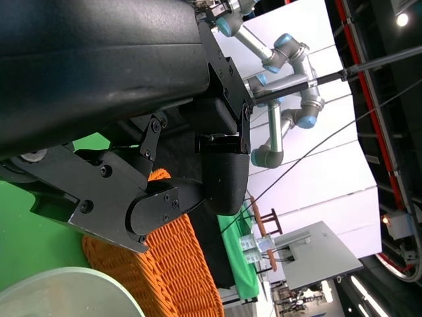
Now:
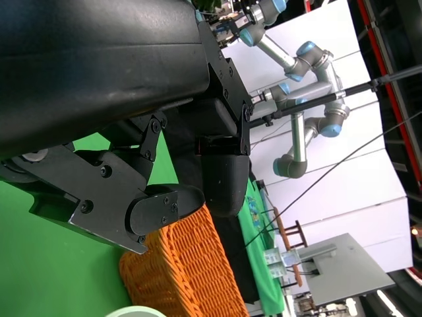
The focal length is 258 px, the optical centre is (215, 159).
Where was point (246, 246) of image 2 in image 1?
[221, 232]
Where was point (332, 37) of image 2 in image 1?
[309, 31]
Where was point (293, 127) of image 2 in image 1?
[270, 118]
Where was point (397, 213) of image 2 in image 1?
[368, 202]
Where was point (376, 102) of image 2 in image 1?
[349, 95]
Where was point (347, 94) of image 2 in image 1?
[318, 83]
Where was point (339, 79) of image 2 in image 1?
[314, 72]
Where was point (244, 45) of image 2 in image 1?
[222, 35]
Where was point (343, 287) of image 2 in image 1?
[316, 271]
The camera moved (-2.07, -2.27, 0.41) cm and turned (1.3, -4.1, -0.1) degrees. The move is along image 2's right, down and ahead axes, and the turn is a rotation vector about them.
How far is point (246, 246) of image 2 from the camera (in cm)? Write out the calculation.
Same point in image 1: (221, 232)
Lens distortion: small
With the camera's turn undone = (221, 232) rotated by (-1.3, 4.1, 0.1) degrees = (240, 239)
Parallax in y = 239 - 246 = -7 px, too small to triangulate
Depth ~ 89.7 cm
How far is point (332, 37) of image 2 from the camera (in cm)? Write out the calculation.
Same point in image 1: (309, 31)
Lens distortion: small
With the camera's turn undone = (309, 31) rotated by (-1.3, 4.1, 0.1) degrees = (330, 35)
Parallax in x = 330 - 332 = -2 px, too small to triangulate
Depth ~ 181.1 cm
